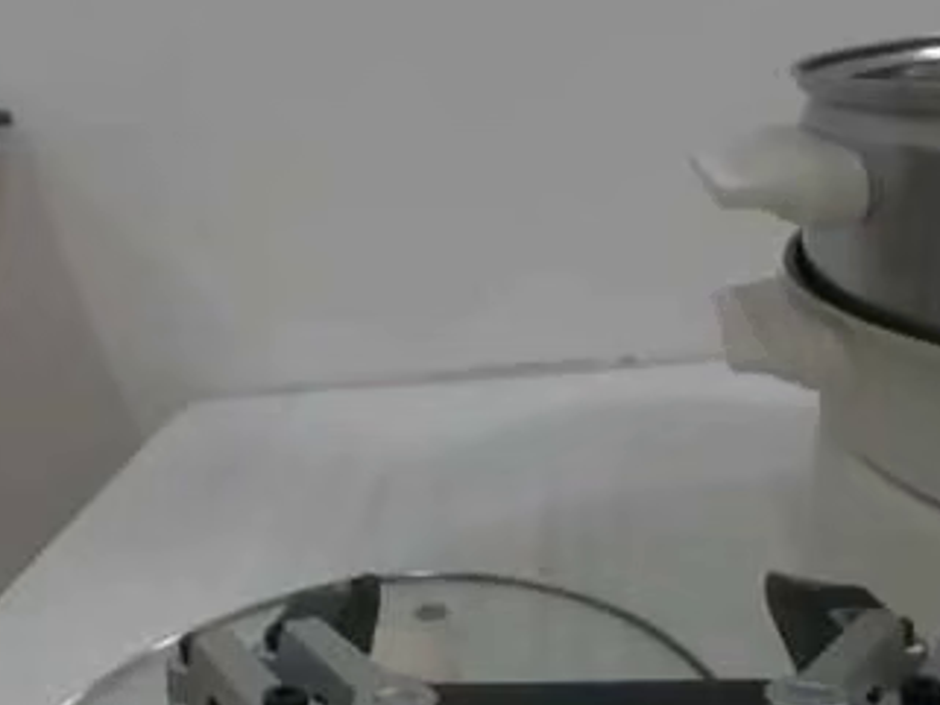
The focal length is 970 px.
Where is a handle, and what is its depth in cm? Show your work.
Location: (780, 171)
Edge pixels: (701, 175), (868, 175)
Apparent size = 868 − 701 = 167 px
Real size ≈ 5.2 cm
Depth = focal length × real size / apparent size = 970 × 5.2 / 167 = 30.2 cm
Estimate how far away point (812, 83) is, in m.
0.32
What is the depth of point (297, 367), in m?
0.72
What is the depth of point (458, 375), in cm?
71.4
